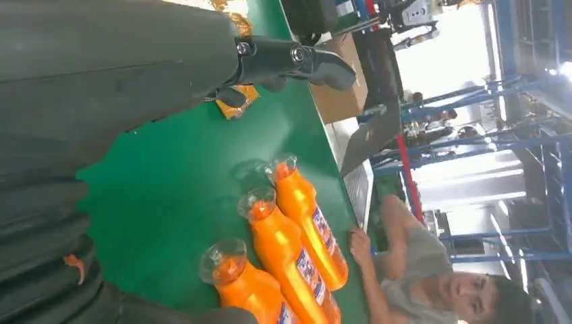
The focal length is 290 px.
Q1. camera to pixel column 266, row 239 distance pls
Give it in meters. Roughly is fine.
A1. 0.40 m

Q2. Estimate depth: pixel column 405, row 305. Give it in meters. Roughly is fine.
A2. 0.91 m

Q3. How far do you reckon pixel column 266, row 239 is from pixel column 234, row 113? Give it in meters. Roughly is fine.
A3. 0.19 m

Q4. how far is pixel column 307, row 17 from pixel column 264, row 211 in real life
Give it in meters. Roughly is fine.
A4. 0.68 m

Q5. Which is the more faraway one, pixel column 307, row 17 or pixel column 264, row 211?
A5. pixel column 307, row 17

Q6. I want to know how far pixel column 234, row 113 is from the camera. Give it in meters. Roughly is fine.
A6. 0.44 m

